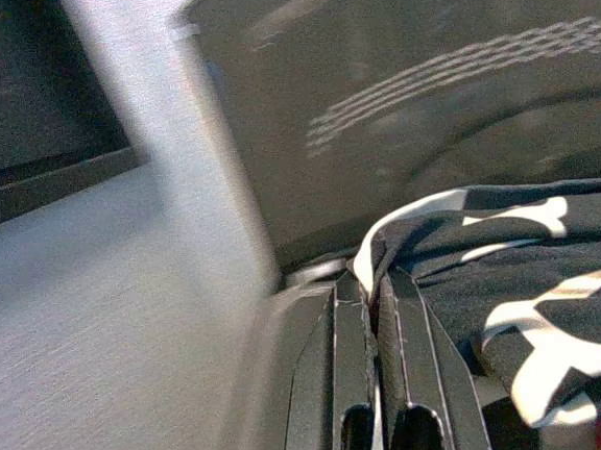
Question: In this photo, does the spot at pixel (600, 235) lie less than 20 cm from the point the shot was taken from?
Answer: yes

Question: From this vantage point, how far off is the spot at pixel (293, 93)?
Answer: 36.2 cm

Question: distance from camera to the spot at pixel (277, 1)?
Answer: 34.8 cm

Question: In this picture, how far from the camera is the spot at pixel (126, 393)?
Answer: 39.8 cm

